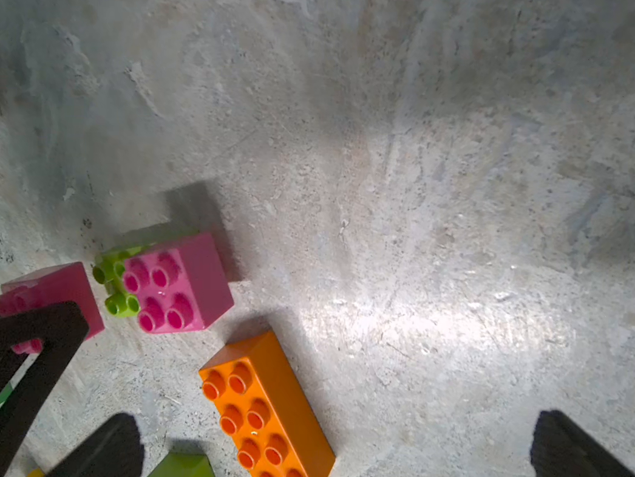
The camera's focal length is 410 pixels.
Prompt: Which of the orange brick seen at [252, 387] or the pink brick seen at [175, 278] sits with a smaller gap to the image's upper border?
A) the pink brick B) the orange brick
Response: A) the pink brick

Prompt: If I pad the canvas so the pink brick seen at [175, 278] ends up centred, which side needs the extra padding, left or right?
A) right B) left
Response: B) left

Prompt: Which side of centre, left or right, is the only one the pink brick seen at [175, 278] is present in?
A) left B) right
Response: A) left

